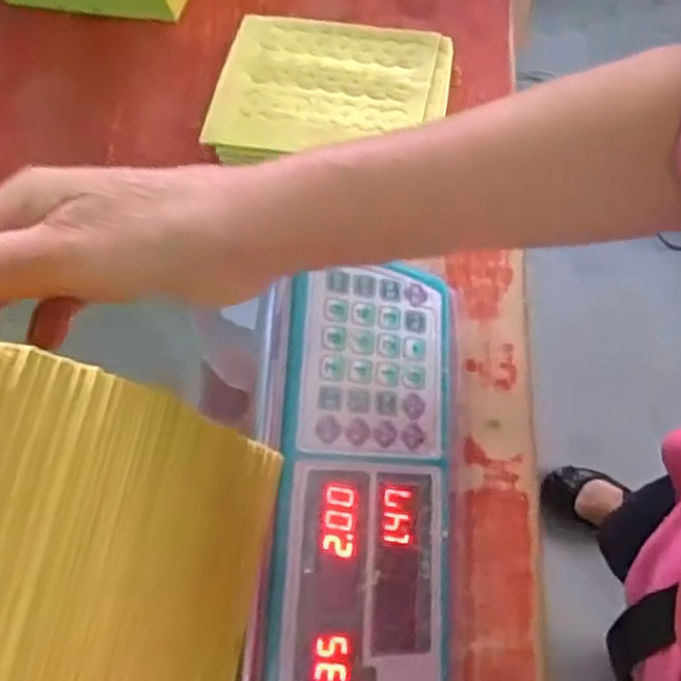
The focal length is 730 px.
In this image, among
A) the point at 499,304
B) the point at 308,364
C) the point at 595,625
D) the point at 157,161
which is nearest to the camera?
the point at 308,364

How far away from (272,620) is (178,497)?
11.2 centimetres

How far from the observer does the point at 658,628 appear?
0.396 meters

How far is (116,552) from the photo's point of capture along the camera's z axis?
289mm

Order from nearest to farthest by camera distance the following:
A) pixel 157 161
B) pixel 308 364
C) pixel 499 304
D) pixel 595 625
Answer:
1. pixel 308 364
2. pixel 499 304
3. pixel 157 161
4. pixel 595 625

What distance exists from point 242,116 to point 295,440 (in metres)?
0.264

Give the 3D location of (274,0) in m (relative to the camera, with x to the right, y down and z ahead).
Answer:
(-0.053, -0.299, 0.635)

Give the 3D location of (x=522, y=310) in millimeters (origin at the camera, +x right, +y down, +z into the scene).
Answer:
(127, -21, 483)

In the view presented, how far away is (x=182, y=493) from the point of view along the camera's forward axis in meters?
0.324

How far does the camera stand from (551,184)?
1.085ft

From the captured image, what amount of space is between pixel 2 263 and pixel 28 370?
4.7 cm

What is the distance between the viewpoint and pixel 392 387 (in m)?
0.441

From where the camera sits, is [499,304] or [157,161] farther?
[157,161]

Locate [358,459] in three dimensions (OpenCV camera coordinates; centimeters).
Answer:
(1.5, 6.5, 42.3)

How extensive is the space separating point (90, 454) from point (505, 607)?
274 millimetres

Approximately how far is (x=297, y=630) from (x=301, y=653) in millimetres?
11

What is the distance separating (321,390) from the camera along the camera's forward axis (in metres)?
0.428

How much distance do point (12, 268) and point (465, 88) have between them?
1.315 feet

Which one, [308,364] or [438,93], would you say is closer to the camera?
[308,364]

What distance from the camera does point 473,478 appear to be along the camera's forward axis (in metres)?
0.460

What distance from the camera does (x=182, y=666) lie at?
32.9 centimetres

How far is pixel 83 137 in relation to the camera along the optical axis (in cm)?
65.3
